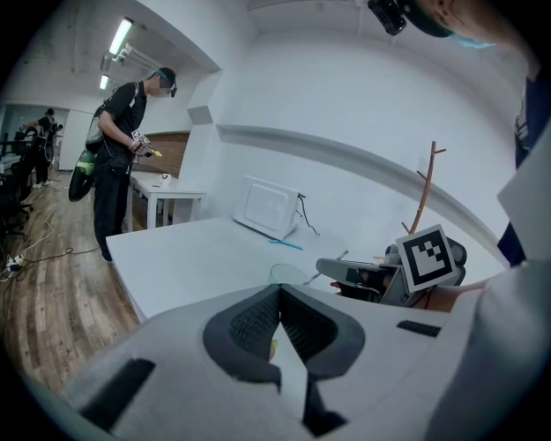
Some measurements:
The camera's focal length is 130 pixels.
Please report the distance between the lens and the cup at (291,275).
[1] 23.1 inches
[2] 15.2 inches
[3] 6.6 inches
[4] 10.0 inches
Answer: [4]
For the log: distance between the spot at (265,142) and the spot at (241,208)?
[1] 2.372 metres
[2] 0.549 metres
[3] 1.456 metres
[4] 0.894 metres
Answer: [4]
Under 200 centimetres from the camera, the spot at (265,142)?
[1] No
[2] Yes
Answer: [2]
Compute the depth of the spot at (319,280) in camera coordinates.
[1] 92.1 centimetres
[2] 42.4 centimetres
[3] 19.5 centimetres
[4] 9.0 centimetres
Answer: [2]
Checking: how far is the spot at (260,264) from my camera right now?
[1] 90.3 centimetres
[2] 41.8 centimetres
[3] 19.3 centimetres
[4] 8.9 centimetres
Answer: [2]
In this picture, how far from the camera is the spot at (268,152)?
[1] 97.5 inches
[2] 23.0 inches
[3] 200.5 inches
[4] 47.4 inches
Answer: [4]
